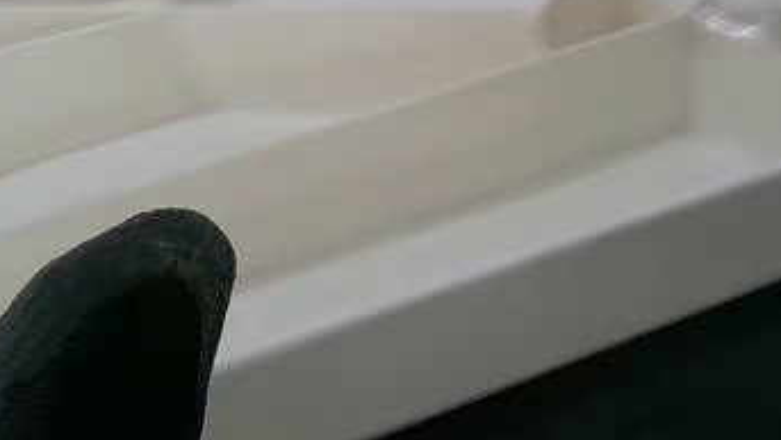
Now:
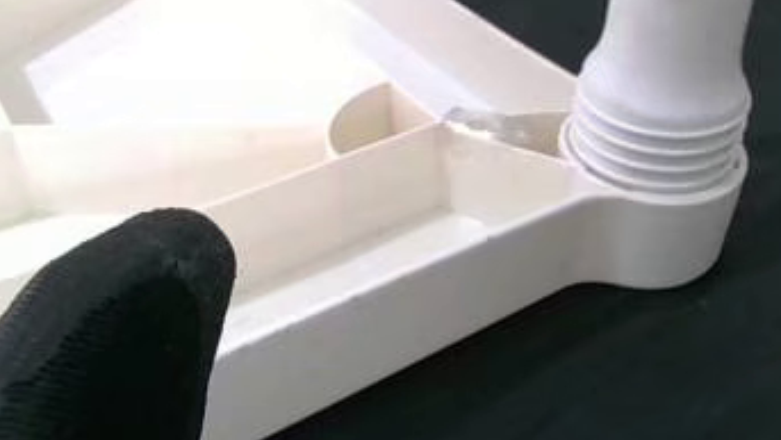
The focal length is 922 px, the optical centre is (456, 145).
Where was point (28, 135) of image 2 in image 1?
[198, 16]
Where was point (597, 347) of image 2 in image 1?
out of view
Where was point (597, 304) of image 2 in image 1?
out of view
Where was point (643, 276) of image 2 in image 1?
out of view
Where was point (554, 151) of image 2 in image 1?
out of view
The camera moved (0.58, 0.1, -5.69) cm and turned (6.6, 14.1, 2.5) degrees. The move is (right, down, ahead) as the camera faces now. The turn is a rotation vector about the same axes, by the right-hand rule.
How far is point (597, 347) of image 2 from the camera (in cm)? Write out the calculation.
In image 1: out of view, so can't triangulate
Depth by eye ≈ 24.4 cm
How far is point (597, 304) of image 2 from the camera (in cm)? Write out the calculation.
In image 1: out of view, so can't triangulate
Depth by eye ≈ 25.7 cm
